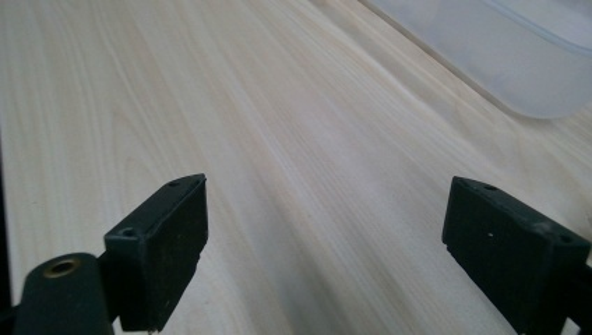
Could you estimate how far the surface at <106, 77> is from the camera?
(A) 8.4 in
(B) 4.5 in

A

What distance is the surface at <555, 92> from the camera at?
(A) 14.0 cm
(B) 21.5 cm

A

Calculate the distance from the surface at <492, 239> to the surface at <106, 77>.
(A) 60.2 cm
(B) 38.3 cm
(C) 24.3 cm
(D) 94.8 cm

C

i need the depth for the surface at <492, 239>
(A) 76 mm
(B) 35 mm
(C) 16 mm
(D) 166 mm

A

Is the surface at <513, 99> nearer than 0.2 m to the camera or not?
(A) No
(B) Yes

B

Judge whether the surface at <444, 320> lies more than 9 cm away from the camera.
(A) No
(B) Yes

B

